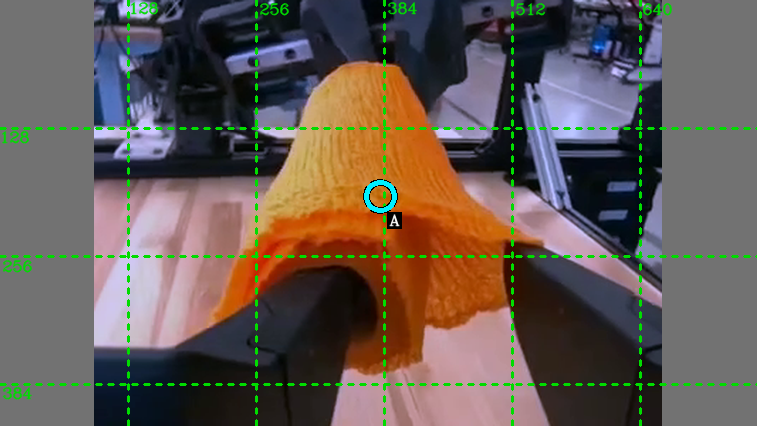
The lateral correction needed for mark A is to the left.
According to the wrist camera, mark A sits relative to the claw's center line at 0.7 in up.
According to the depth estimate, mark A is 3.8 in from the camera.
